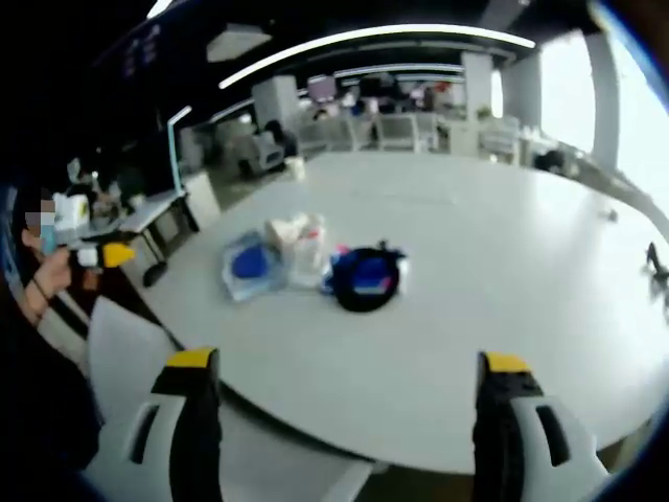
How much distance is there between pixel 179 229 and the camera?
1.869 metres

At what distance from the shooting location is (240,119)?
4485mm

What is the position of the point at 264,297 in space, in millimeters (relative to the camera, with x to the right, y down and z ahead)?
(-136, 71, 360)

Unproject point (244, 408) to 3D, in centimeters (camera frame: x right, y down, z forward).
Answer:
(-12.8, 19.5, 21.4)

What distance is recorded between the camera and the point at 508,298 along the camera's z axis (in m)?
0.280

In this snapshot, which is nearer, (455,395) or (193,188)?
(455,395)

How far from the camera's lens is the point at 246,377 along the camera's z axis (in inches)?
9.68

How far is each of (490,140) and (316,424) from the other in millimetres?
3333

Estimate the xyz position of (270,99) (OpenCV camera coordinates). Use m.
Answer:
(-1.842, -3.878, 4.294)

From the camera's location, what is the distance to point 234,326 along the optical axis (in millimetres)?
316

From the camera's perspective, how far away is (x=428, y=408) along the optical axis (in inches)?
7.49

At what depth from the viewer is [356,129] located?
231.8 cm

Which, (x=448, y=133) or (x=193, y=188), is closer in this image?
(x=193, y=188)

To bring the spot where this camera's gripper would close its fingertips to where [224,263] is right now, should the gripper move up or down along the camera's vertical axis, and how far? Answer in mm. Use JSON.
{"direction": "up", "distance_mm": 41}

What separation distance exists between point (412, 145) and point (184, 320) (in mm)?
2446

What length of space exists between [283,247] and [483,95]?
5765mm

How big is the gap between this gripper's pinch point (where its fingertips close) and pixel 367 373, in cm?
14.0

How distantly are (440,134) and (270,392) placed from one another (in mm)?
3231

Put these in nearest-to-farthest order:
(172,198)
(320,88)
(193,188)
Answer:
(172,198)
(193,188)
(320,88)

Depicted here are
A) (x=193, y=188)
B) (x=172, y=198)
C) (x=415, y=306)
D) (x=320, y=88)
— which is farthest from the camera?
(x=320, y=88)

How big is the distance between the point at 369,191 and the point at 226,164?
560.4 centimetres

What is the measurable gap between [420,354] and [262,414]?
211mm

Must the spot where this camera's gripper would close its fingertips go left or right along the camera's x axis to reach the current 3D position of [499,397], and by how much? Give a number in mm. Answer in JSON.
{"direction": "right", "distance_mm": 47}

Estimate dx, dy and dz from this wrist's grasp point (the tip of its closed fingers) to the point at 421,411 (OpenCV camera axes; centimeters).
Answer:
(7.3, 11.4, 6.1)

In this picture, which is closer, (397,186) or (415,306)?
(415,306)

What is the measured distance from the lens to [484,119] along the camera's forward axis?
2.355 m

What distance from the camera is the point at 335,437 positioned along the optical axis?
17.9 centimetres
